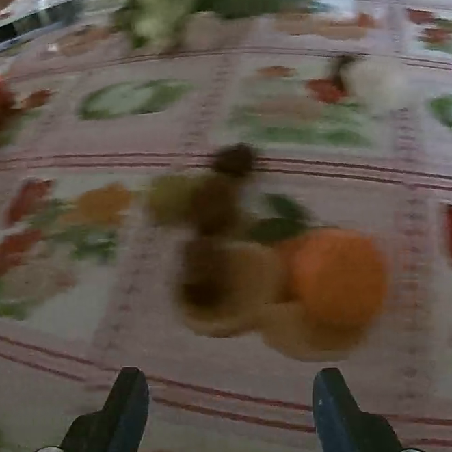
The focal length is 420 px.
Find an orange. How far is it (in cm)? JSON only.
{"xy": [340, 274], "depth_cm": 17.1}
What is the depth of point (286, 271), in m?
0.177
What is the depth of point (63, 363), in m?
0.170
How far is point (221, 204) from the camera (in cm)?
20.2
